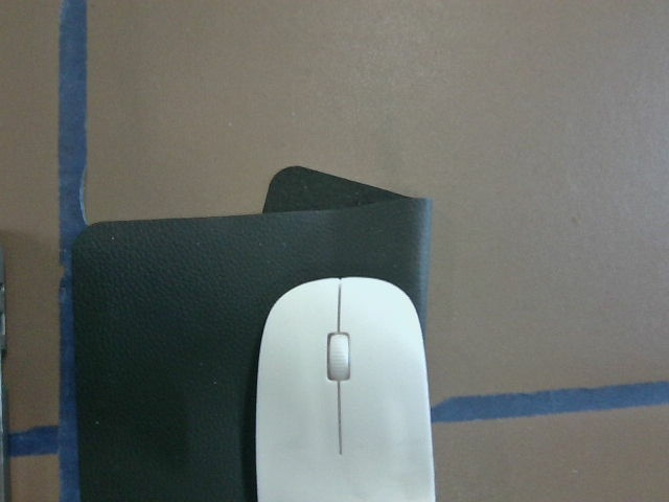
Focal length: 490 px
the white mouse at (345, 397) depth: 156 millimeters
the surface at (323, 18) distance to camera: 196 millimeters
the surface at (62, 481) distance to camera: 166 millimeters
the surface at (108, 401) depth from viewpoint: 168 millimeters
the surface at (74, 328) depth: 169 millimeters
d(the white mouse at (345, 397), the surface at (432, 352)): 49 millimeters
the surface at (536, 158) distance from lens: 204 millimeters
